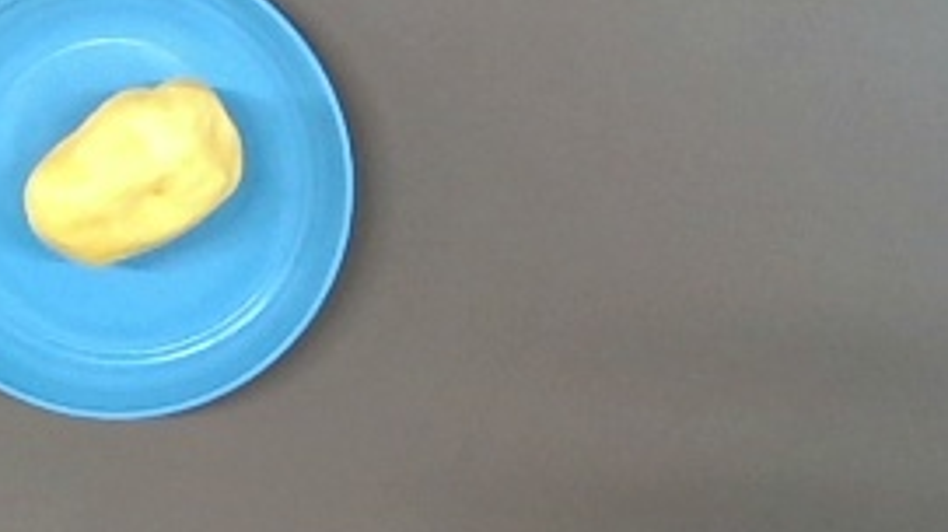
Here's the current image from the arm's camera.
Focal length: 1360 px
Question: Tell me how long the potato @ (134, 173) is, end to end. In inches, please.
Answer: 3.4 inches

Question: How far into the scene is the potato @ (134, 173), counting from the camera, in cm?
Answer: 52.2 centimeters

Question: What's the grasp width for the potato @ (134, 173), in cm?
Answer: 6.0 centimeters

